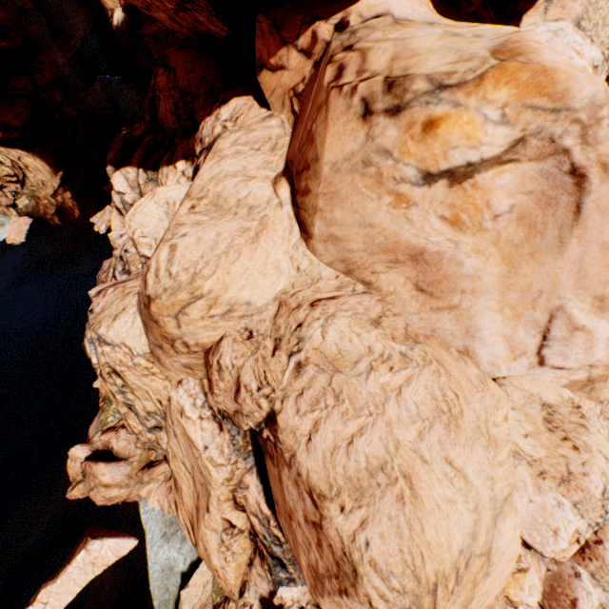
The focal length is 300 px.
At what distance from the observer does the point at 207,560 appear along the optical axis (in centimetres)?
914

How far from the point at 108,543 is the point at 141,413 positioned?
206 inches

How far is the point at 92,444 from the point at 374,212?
46.4 ft

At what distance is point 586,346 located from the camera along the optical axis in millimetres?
5027

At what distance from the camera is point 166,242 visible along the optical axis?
22.2ft

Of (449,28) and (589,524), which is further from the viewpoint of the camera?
(449,28)

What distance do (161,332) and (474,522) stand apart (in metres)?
6.42

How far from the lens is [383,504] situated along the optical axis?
12.9ft

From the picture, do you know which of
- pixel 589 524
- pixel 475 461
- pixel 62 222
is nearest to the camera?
pixel 475 461

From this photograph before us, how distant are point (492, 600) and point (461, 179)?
6.32m

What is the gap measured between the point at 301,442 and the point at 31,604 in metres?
12.3

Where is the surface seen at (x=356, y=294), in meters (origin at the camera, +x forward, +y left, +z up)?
(6.26, -1.07, 0.21)

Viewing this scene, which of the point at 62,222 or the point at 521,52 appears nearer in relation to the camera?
the point at 521,52

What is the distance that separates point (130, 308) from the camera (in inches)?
325

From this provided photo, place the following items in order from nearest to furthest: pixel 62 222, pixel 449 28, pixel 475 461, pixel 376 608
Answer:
1. pixel 376 608
2. pixel 475 461
3. pixel 449 28
4. pixel 62 222

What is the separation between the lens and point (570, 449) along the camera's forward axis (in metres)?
4.89

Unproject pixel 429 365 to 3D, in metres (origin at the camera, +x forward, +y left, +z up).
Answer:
(4.75, -1.95, -0.96)

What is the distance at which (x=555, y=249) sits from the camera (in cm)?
470

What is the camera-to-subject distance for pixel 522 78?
14.4ft

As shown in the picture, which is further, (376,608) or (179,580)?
(179,580)

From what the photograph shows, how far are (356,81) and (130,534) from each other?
49.9 feet

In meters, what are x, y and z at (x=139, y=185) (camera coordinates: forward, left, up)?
(16.84, 9.13, 6.61)

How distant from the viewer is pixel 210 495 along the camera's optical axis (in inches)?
320
